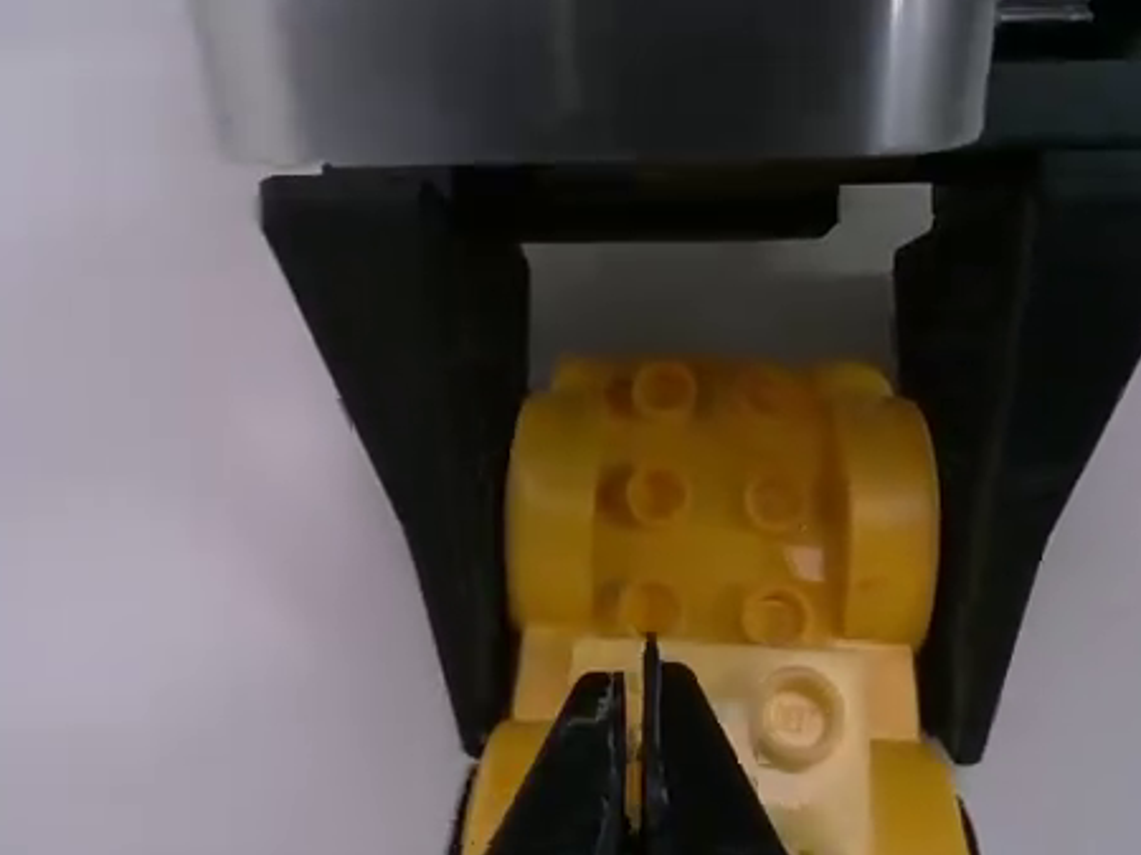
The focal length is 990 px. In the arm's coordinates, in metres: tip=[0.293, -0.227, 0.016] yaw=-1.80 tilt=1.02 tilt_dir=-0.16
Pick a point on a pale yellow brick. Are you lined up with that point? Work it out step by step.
Pale yellow brick: at (792, 706)
Spot straight below the gripper: (669, 812)
Error right in the picture ≈ 0.017 m
Error up in the picture ≈ 0.006 m
Picture right, in the arm's axes = (cos(yaw), sin(yaw)) = (cos(-1.80), sin(-1.80)) = (-0.227, -0.974)
Picture up, in the arm's axes = (-sin(yaw), cos(yaw)) = (0.974, -0.227)
Move = error right · picture right + error up · picture up = 0.017 · (-0.227, -0.974) + 0.006 · (0.974, -0.227) = (0.002, -0.018) m
Target = tip + move = (0.293, -0.227) + (0.002, -0.018) = (0.295, -0.245) m
Distance to move = √(0.002² + (-0.018)²) = 0.018 m
Lined up (within 0.02 m)? 0.018 < 0.02, so yes
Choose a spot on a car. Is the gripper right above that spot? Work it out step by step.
Car: at (728, 531)
Spot straight below the gripper: (669, 812)
Error right in the picture ≈ 0.012 m
Error up in the picture ≈ 0.029 m
Picture right, in the arm's axes = (cos(yaw), sin(yaw)) = (cos(-1.80), sin(-1.80)) = (-0.227, -0.974)
Picture up, in the arm's axes = (-sin(yaw), cos(yaw)) = (0.974, -0.227)
Move = error right · picture right + error up · picture up = 0.012 · (-0.227, -0.974) + 0.029 · (0.974, -0.227) = (0.026, -0.018) m
Target = tip + move = (0.293, -0.227) + (0.026, -0.018) = (0.319, -0.245) m
Distance to move = √(0.026² + (-0.018)²) = 0.032 m
Lined up (within 0.02 m)? 0.032 ≥ 0.02, so no
